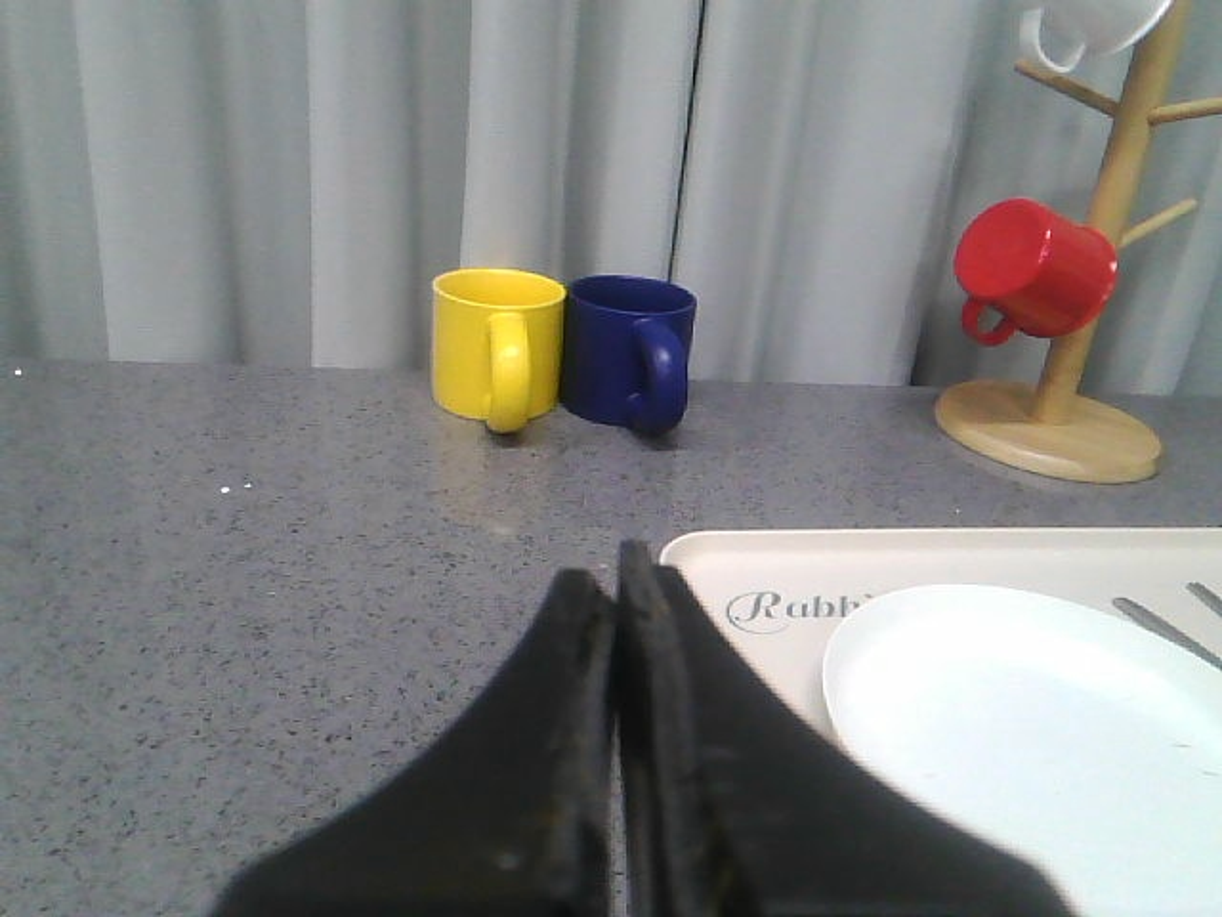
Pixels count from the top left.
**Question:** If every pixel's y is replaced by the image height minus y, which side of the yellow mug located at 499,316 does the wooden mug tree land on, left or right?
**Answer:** Right.

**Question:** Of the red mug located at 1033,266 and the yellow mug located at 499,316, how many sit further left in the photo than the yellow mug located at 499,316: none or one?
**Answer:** None.

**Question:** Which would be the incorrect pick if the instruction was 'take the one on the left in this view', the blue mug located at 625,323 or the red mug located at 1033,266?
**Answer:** The red mug.

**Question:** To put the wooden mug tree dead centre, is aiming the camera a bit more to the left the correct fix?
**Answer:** No.

